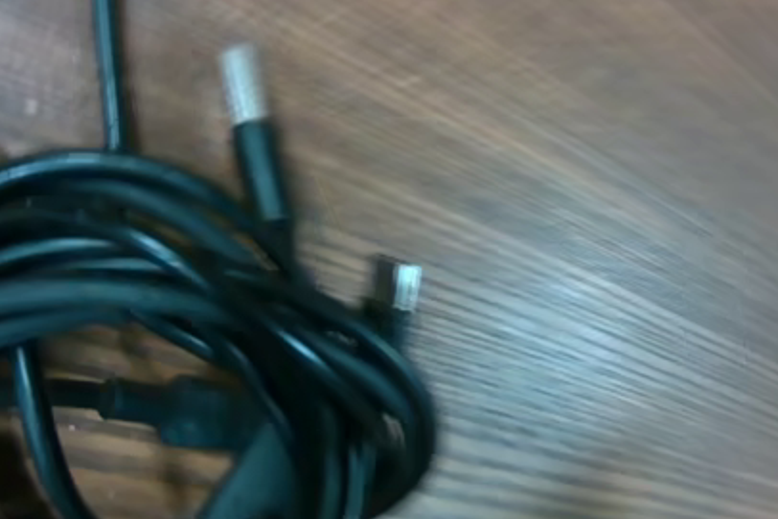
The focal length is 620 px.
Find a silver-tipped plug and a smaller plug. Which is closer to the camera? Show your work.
Silver-tipped plug: pixel (240, 81), depth ≈ 10.8 cm
Smaller plug: pixel (397, 284), depth ≈ 13.0 cm
Depths: 10.8 < 13.0
Closer: silver-tipped plug
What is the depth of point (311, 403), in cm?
10.6
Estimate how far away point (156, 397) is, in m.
0.108
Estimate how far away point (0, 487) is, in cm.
10.7
